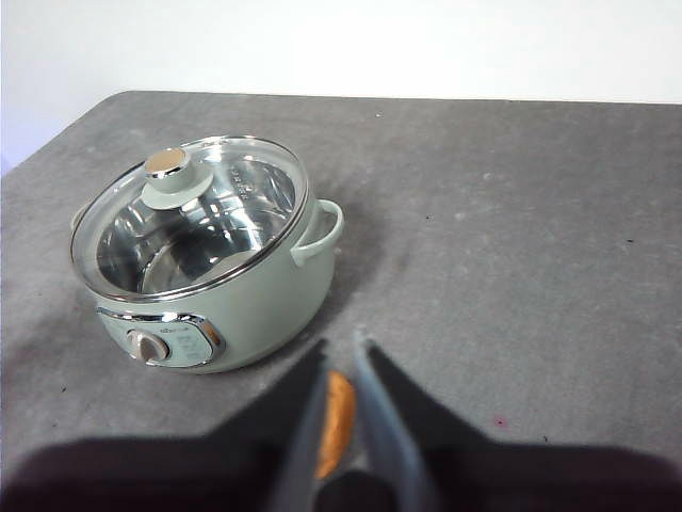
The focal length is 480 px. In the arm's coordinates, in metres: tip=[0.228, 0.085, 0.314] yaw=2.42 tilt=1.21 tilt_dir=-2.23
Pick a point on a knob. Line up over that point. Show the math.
Knob: pixel (147, 347)
Spot straight below the gripper: below the image
Gap right in the image ≈ -0.215 m
Gap up in the image ≈ 0.179 m
Image right, in the arm's axes = (cos(yaw), sin(yaw)) = (cos(2.42), sin(2.42)) = (-0.751, 0.661)
Image up, in the arm's axes = (-sin(yaw), cos(yaw)) = (-0.661, -0.751)
Move = gap right × image right + gap up × image up = -0.215 × (-0.751, 0.661) + 0.179 × (-0.661, -0.751) = (0.043, -0.277) m
New position = tip + move = (0.228, 0.085) + (0.043, -0.277) = (0.271, -0.192) m
Length of the move = √(0.043² + (-0.277)²) = 0.280 m
Lined up already (within 0.02 m)? 0.280 ≥ 0.02, so no
